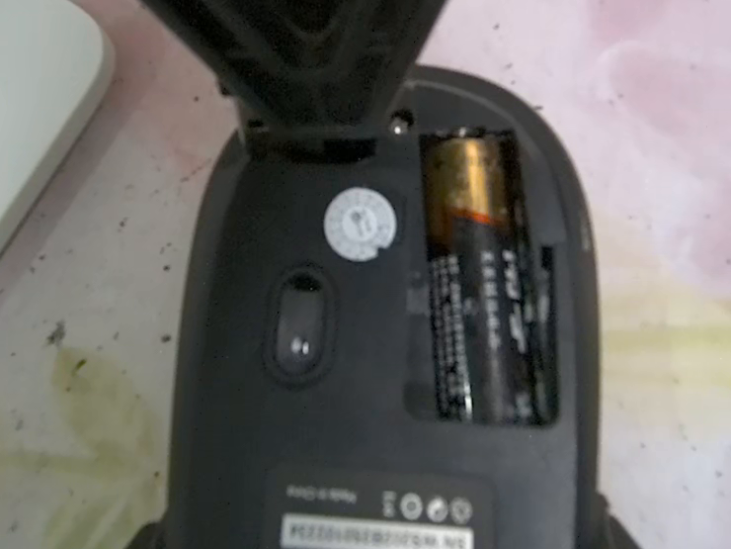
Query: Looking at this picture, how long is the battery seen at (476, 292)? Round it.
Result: ~4 cm
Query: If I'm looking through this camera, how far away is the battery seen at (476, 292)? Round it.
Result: ~9 cm
